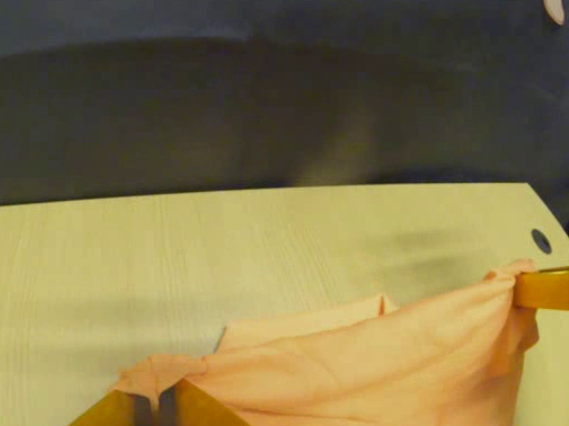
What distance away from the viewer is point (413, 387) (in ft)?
0.854

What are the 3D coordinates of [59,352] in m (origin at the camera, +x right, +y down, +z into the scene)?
(-0.178, 0.135, 0.227)

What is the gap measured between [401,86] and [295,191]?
19.9 centimetres

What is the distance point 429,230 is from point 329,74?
262 millimetres

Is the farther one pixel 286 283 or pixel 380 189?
pixel 380 189

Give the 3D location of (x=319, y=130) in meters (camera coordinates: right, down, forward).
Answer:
(0.044, -0.103, 0.390)

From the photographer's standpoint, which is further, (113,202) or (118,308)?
(113,202)

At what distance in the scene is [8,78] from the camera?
21.4 cm

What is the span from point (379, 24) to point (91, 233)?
1.274ft

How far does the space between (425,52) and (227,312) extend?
1.238 ft

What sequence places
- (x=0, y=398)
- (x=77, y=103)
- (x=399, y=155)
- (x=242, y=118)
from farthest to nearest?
(x=399, y=155) > (x=242, y=118) > (x=77, y=103) > (x=0, y=398)

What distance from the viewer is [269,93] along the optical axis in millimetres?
329

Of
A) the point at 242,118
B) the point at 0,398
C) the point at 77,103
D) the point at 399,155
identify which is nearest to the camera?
the point at 0,398

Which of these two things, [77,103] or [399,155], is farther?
[399,155]

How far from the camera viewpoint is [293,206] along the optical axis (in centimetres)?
42.4

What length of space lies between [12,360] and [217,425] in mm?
233

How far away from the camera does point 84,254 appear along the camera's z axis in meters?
0.307

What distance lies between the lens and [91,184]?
343 mm

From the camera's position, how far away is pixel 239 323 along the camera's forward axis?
287 millimetres

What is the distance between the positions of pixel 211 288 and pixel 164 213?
11.4 cm

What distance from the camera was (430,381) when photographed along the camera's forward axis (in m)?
0.268

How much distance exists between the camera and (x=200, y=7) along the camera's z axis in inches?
9.36

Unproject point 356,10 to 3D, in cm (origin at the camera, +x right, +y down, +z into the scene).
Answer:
(8.8, -21.0, 28.1)
